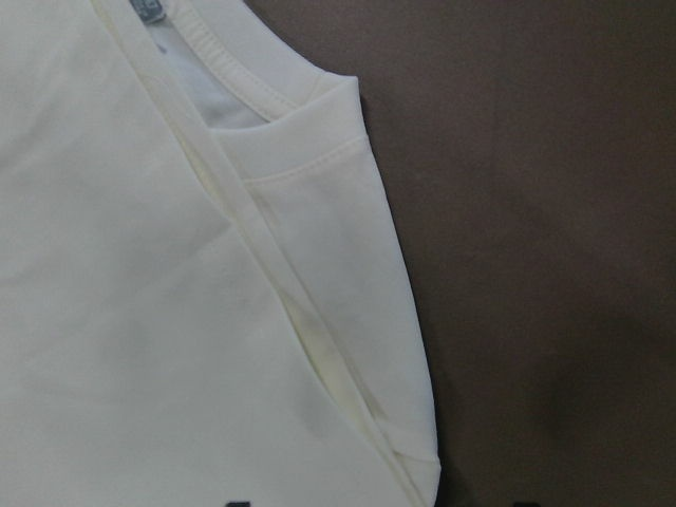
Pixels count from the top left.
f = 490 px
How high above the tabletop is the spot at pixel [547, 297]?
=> 0.0 centimeters
